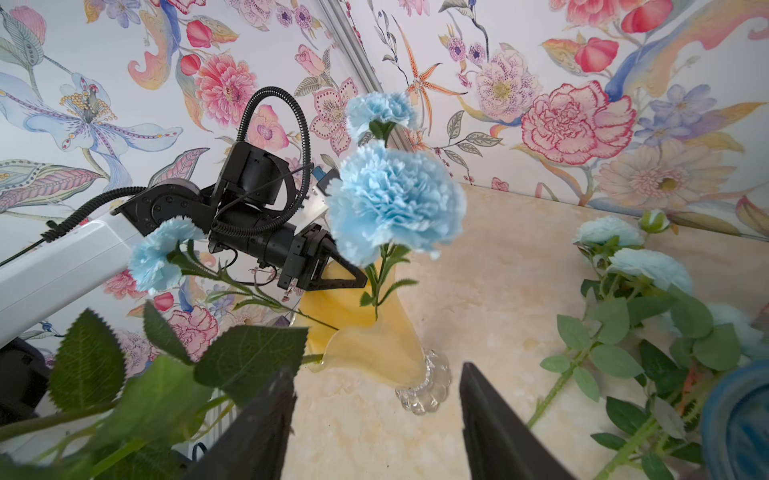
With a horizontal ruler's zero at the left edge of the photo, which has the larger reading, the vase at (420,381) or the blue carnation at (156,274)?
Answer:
the vase
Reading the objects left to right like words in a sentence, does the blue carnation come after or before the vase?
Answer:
before
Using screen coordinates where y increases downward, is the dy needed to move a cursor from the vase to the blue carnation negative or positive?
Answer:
negative
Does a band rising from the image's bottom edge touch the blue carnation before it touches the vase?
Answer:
no
